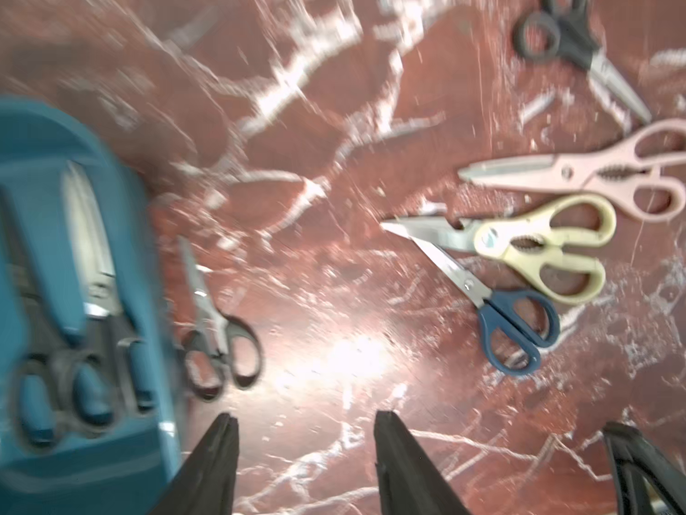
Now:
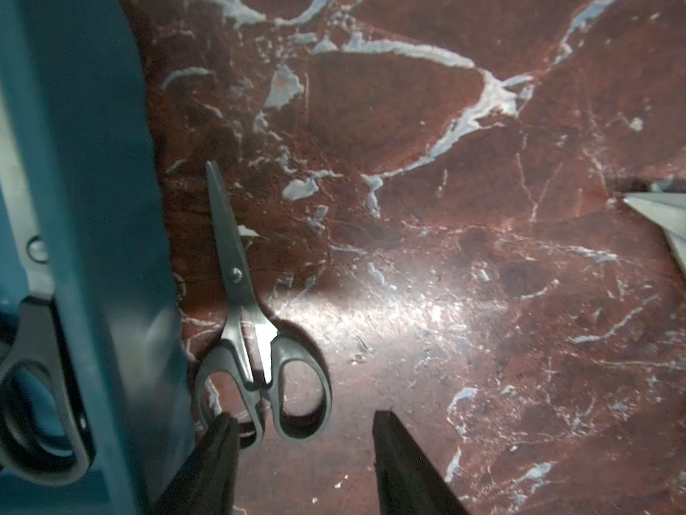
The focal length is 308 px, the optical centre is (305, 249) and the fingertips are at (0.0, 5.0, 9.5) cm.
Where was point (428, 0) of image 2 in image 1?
[272, 154]
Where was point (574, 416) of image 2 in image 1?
[407, 349]
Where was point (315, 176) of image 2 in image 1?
[234, 235]
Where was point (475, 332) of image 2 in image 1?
[335, 306]
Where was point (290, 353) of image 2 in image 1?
[236, 332]
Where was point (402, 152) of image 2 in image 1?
[274, 218]
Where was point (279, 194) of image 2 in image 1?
[218, 247]
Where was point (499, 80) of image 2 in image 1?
[313, 182]
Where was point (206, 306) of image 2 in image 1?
[185, 314]
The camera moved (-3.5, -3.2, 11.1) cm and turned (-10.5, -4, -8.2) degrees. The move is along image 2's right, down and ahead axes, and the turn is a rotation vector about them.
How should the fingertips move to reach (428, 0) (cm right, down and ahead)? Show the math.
In image 1: (272, 154)
Lens distortion: small
Corrected for the turn = (272, 154) rotated by (10.5, 4, 8.2) degrees = (311, 86)
Shift in x = 311 - 428 = -117 px
Pixels from centre = 311 - 305 = 6 px
Depth = (focal length * move right - pixels from centre * move ahead) / shift = (308 * (-3.5) - 6 * 11.1) / (-117) = (-1078 - 66.6) / (-117) = -1144.6 / (-117) = 9.8 cm
Right of the camera ≈ 3.9 cm
Down from the camera ≈ -7.5 cm
From the fingertips = (right, down, depth) - fingertips = (3.9, -7.5, 9.8) - (0.0, 5.0, 9.5) = (3.9, -12.5, 0.3) cm
Would closing now pinch that exact spot? no
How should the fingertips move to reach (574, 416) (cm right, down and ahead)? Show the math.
In image 1: (407, 349)
Lens distortion: small
Corrected for the turn = (407, 349) rotated by (10.5, 4, 8.2) degrees = (415, 306)
Shift in x = 415 - 574 = -159 px
Pixels from centre = 415 - 305 = 110 px
Depth = (focal length * move right - pixels from centre * move ahead) / shift = (308 * (-3.5) - 110 * 11.1) / (-159) = (-1078 - 1221) / (-159) = -2299 / (-159) = 14.5 cm
Right of the camera ≈ 12.7 cm
Down from the camera ≈ 7.4 cm
From the fingertips = (right, down, depth) - fingertips = (12.7, 7.4, 14.5) - (0.0, 5.0, 9.5) = (12.7, 2.4, 5.0) cm
Would closing now pinch that exact spot? no
